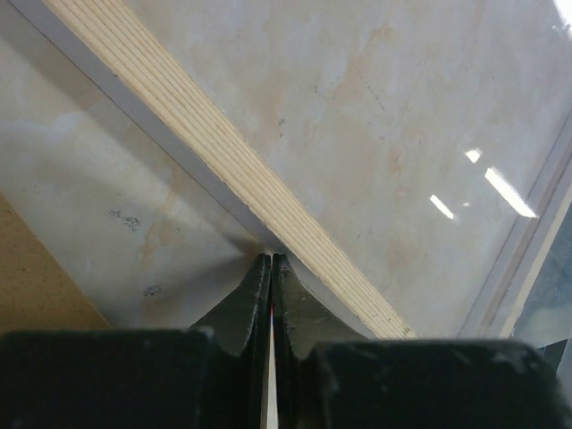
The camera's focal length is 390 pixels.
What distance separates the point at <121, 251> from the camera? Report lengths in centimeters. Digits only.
11.6
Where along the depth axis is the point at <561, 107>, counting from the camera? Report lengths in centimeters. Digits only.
30.5
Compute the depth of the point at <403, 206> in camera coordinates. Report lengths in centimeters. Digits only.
20.2
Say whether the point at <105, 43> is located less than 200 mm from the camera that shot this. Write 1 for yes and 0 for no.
1
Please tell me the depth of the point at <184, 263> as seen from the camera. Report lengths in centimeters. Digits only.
13.0
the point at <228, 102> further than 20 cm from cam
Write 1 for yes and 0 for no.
0
